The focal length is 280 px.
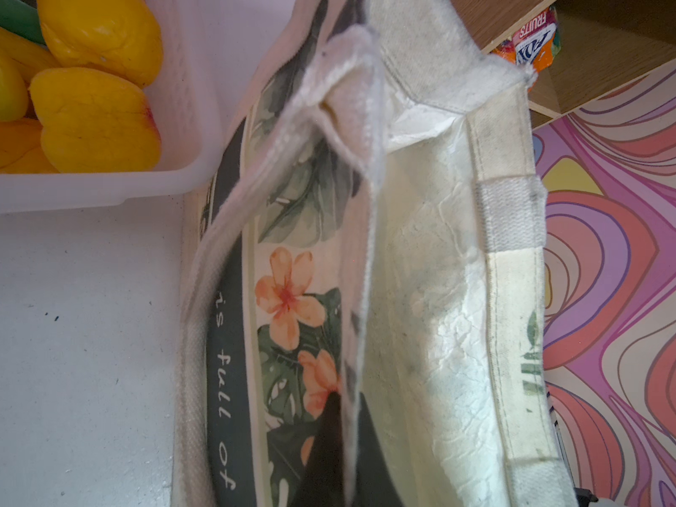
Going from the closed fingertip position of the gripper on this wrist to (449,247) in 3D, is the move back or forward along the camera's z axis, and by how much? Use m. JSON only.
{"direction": "forward", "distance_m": 0.067}

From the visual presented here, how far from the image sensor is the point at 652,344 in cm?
48.4

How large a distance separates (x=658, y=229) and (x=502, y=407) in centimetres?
54.6

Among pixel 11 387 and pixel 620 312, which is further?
pixel 620 312

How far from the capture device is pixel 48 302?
214 millimetres

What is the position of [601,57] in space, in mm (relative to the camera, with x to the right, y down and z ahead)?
(395, -275, 412)

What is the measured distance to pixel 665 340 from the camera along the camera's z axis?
470mm

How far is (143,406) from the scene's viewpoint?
9.19 inches

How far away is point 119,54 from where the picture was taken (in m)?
0.188

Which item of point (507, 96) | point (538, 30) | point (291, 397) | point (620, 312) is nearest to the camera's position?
point (291, 397)

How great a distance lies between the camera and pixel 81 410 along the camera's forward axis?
0.702 feet

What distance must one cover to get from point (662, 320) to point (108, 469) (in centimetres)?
76.6

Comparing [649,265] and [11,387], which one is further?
[649,265]

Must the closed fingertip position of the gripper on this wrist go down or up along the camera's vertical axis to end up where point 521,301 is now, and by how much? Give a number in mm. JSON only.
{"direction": "up", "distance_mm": 23}

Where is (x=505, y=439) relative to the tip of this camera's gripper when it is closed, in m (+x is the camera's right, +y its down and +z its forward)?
(0.093, 0.048, 0.063)

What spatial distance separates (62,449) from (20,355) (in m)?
0.068

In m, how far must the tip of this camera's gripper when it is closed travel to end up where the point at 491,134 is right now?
0.146

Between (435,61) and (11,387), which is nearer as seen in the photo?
(435,61)

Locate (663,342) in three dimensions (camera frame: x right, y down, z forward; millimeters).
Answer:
(555, 142, 473)

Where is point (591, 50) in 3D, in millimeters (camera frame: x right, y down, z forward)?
(387, -290, 419)

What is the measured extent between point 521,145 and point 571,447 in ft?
2.501

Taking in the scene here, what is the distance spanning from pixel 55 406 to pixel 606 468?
2.884 feet

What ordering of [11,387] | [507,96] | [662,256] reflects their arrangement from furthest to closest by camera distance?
[662,256]
[11,387]
[507,96]

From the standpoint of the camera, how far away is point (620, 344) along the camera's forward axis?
1.702 ft

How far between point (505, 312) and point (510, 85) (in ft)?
0.372

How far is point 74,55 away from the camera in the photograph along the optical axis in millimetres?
183

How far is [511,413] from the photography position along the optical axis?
159 mm
